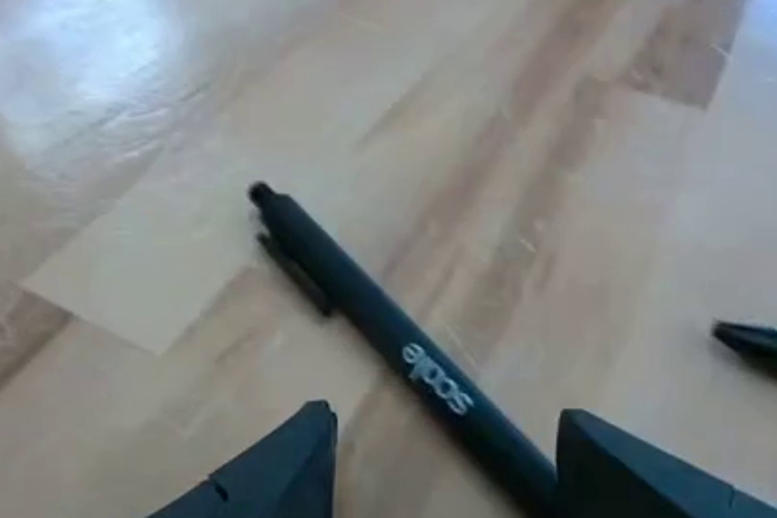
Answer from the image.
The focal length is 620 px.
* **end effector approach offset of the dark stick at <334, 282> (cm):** 4.4
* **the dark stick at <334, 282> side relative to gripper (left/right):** left
